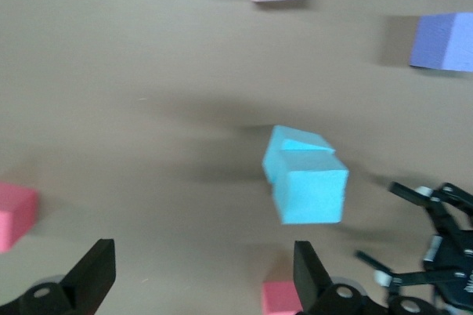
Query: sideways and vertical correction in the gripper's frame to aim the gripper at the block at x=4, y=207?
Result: Left by 26.5 cm; down by 4.9 cm.
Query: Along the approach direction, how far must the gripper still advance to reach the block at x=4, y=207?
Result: 20.6 cm.
